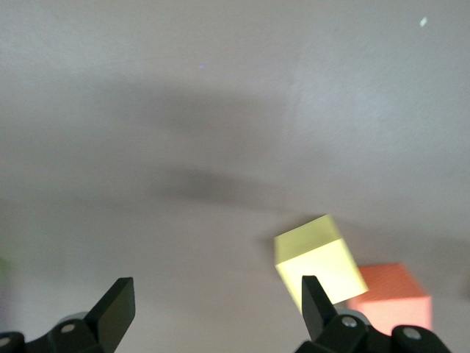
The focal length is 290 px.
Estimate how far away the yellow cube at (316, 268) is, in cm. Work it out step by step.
Physical size: about 8.2 cm
Opposite edges: (296, 227), (334, 303)
Size in the image = sqrt((334 - 296)^2 + (303 - 227)^2) = 85 px
Distance = focal length * physical size / size in the image = 290 * 8.2 / 85 = 28.0 cm
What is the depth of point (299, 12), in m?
0.263
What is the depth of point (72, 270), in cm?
36.7
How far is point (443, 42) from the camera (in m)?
0.256
